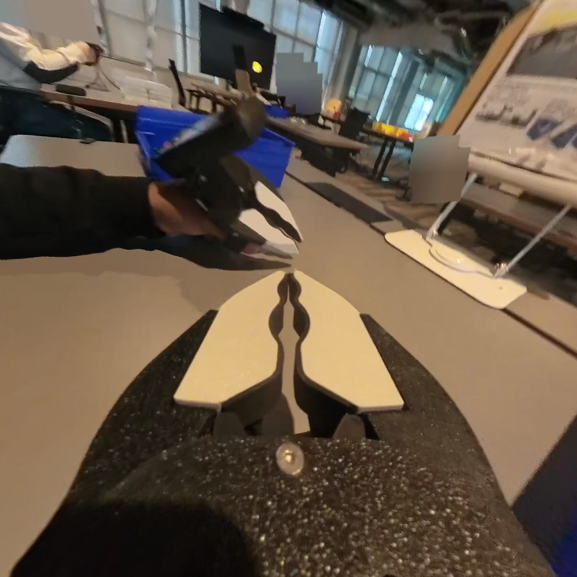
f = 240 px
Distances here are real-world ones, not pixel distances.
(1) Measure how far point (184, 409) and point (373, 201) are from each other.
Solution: It comes to 72.2 centimeters.
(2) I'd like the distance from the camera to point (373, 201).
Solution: It's about 67.5 centimeters away.
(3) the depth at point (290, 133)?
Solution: The depth is 270.0 centimeters.
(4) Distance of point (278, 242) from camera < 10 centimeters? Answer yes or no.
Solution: No.
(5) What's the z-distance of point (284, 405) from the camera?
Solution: Somewhere near 18.9 centimeters.
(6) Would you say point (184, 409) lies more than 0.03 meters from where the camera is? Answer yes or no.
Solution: Yes.
